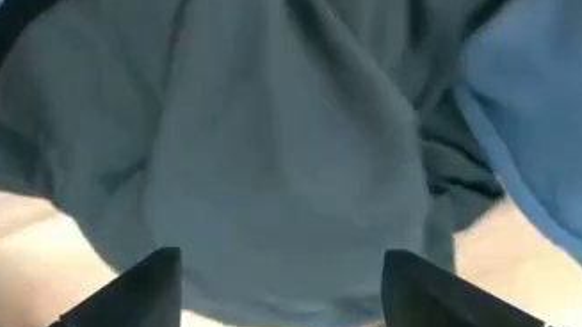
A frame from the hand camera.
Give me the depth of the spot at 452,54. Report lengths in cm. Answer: 17.7 centimetres
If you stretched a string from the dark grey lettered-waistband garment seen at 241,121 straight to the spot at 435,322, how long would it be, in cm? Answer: 8.5 centimetres
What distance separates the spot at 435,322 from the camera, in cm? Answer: 8.2 centimetres
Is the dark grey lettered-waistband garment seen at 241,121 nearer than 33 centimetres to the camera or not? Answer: yes
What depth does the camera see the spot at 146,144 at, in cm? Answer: 16.5 centimetres
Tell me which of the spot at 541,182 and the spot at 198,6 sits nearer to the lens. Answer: the spot at 198,6
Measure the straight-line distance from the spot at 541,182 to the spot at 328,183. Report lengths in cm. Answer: 6.1 centimetres
